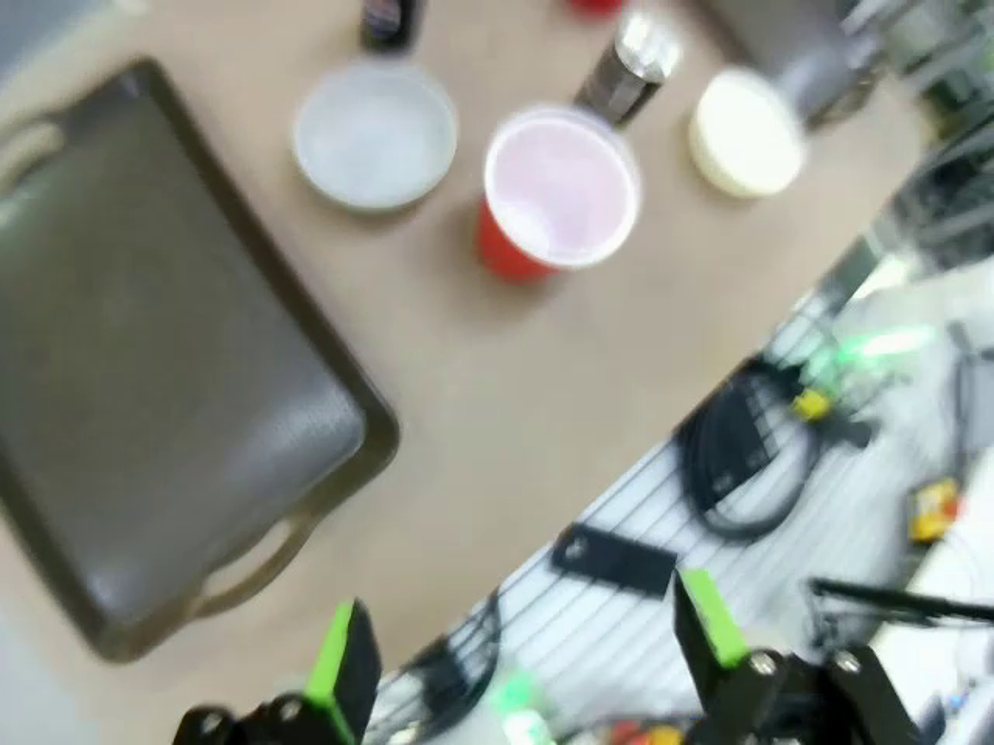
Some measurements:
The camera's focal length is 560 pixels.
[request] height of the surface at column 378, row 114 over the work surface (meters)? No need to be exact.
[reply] 0.02
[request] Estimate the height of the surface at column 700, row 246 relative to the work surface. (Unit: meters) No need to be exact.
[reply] 0.00
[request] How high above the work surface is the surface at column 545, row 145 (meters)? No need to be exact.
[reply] 0.10
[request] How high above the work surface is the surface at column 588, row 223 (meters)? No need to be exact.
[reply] 0.10
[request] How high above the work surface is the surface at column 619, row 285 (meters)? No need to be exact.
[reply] 0.00
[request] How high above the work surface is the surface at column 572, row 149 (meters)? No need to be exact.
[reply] 0.10
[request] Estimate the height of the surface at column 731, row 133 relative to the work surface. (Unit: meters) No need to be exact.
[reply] 0.05
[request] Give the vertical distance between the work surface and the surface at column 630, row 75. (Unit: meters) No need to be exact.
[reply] 0.11
